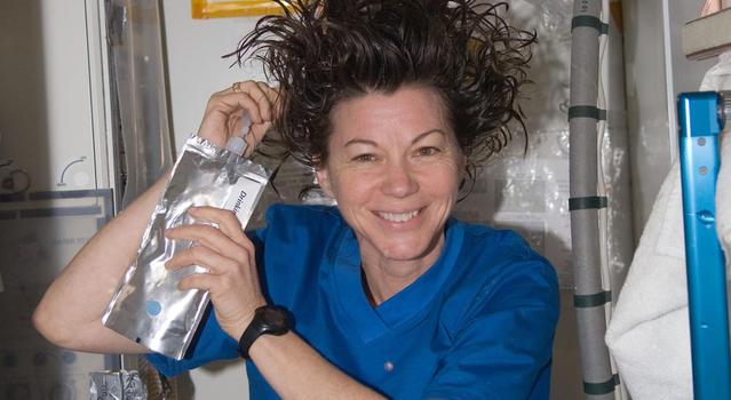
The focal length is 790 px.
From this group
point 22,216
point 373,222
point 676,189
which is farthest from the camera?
point 22,216

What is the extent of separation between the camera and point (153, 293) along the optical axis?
1.03 meters

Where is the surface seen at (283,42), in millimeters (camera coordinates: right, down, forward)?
(-118, -226, 1133)

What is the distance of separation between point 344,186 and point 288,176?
44cm

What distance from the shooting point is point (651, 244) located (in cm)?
75

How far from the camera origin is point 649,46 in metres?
1.29

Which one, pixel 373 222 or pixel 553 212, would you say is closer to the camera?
pixel 373 222

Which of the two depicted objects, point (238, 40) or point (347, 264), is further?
point (238, 40)

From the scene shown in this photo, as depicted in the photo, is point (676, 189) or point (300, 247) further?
point (300, 247)

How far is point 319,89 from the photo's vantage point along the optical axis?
1.12 m

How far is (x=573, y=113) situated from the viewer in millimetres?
962

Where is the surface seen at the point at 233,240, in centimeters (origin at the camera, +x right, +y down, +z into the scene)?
(-16, 5, 98)

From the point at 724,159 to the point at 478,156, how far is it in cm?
76

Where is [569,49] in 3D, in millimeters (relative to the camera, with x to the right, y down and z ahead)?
(370, -273, 1432)

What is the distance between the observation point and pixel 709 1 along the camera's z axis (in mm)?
869

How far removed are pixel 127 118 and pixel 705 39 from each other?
3.04 feet

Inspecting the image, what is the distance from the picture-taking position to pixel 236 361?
4.92 feet

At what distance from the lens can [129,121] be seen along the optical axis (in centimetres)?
132

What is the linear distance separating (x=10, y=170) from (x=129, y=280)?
0.43 m

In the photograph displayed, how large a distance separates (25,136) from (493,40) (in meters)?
0.79

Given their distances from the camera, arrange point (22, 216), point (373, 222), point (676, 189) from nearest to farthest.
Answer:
point (676, 189), point (373, 222), point (22, 216)

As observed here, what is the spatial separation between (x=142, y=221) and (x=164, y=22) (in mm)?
566

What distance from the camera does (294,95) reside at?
1147 mm
